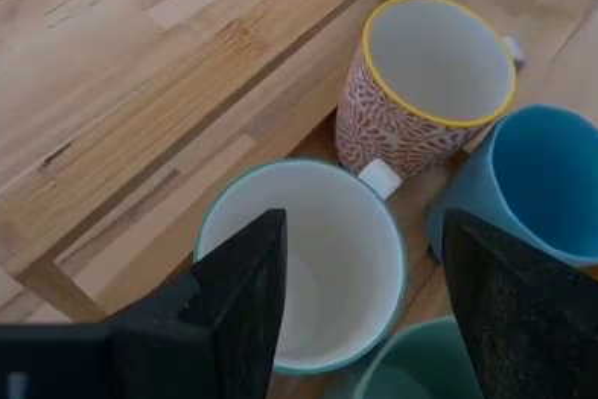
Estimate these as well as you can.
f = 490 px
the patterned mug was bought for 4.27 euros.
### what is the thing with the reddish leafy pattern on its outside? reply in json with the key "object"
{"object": "mug"}

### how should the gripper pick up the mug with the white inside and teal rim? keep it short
pinch it gently by the rim

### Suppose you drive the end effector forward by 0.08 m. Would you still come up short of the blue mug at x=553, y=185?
yes

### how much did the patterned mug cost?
4.27 euros

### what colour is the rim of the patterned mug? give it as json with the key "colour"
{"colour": "yellow"}

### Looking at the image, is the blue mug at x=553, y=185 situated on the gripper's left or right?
right

